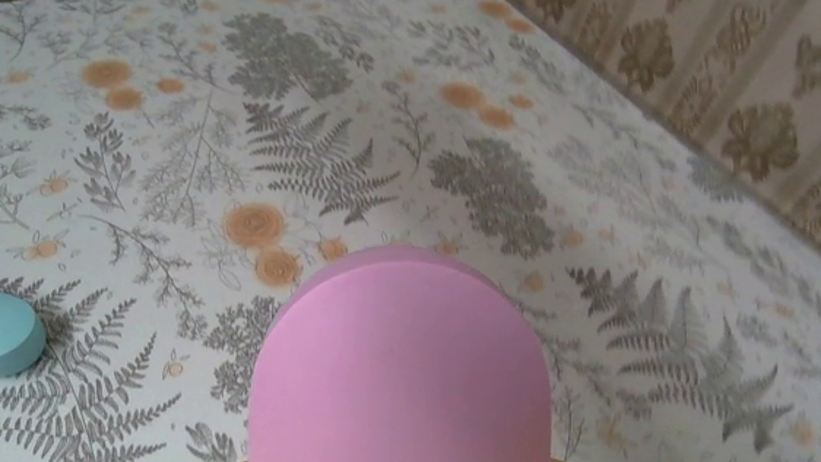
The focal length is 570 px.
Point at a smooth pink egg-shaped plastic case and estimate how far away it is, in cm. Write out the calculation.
Location: (401, 401)
Edge pixels: (250, 437), (550, 437)
Size in pixels = 550 - 250 = 300 px
Real size ≈ 3.7 cm
Depth = focal length * real size / size in pixels = 570 * 3.7 / 300 = 7.0 cm
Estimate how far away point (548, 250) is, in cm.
40.7
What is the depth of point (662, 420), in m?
0.33
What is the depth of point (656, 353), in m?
0.36
